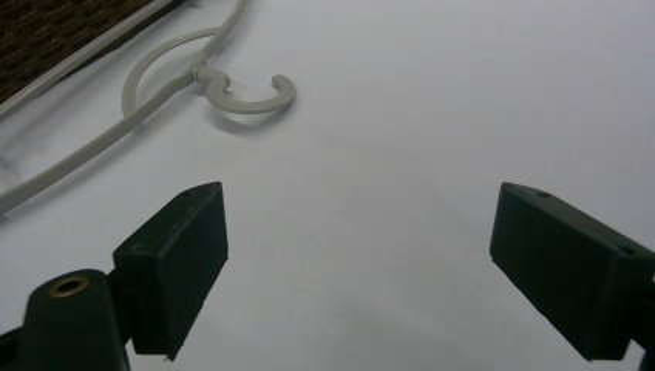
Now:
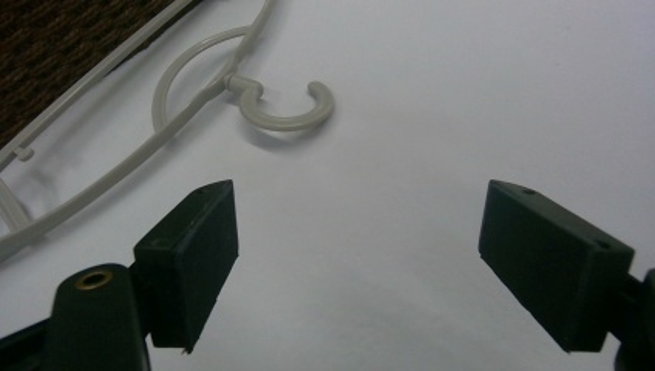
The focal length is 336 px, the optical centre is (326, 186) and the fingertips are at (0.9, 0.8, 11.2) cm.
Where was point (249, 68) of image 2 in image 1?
[217, 64]
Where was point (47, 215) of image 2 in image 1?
[8, 194]
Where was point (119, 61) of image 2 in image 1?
[90, 55]
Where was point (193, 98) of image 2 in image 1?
[162, 87]
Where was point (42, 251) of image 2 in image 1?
[2, 230]
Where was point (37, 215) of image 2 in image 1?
out of view
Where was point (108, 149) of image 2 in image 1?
[76, 135]
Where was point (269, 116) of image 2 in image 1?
[235, 101]
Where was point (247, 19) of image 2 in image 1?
[218, 22]
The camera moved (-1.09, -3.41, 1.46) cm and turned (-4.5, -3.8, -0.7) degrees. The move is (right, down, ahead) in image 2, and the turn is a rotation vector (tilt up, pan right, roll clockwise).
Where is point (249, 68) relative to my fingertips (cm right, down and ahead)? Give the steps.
In image 1: (217, 64)
Lens distortion: small
Corrected for the turn = (217, 64) rotated by (4.5, 3.8, 0.7) degrees = (240, 35)
Parallax in y = 35 - 68 = -33 px
Pixels from centre = 35 - 186 = -151 px
Depth = (focal length · move down - pixels from centre · move ahead) / parallax = (336 · (-3.41) - (-151) · 1.46) / (-33) = (-1145.76 - (-220.46)) / (-33) = -925.3 / (-33) = 28.0 cm
Right of the camera = (x - centre x) · depth / focal length = (249 - 326) · 28.0 / 336 = -6.4 cm
Down from the camera = (y - centre y) · depth / focal length = (68 - 186) · 28.0 / 336 = -9.8 cm
From the fingertips = (right, down, depth) - fingertips = (-6.4, -9.8, 28.0) - (0.9, 0.8, 11.2) = (-7.3, -10.6, 16.8) cm
Would the fingertips close on that exact spot? no
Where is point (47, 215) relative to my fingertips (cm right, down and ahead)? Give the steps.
In image 1: (8, 194)
Lens distortion: small
Corrected for the turn = (8, 194) rotated by (4.5, 3.8, 0.7) degrees = (47, 164)
Parallax in y = 164 - 215 = -51 px
Pixels from centre = 164 - 186 = -22 px
Depth = (focal length · move down - pixels from centre · move ahead) / parallax = (336 · (-3.41) - (-22) · 1.46) / (-51) = (-1145.76 - (-32.12)) / (-51) = -1113.64 / (-51) = 21.8 cm
Right of the camera ≈ -18.3 cm
Down from the camera ≈ 1.9 cm
From the fingertips = (right, down, depth) - fingertips = (-18.3, 1.9, 21.8) - (0.9, 0.8, 11.2) = (-19.2, 1.1, 10.6) cm
Would the fingertips close on that exact spot? no
